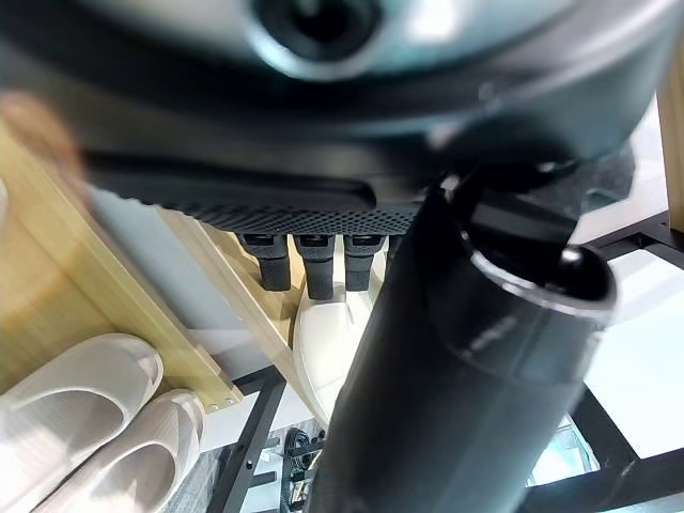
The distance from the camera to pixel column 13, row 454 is 281 millimeters.
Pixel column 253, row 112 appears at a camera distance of 49 millimeters.
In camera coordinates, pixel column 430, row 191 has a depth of 58 millimeters.
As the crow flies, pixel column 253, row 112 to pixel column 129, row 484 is 442 millimeters.
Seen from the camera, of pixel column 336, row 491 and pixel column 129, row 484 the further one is pixel column 129, row 484.
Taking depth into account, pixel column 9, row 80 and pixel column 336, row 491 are 94 millimeters apart.
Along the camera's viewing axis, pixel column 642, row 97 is 64 millimeters out.
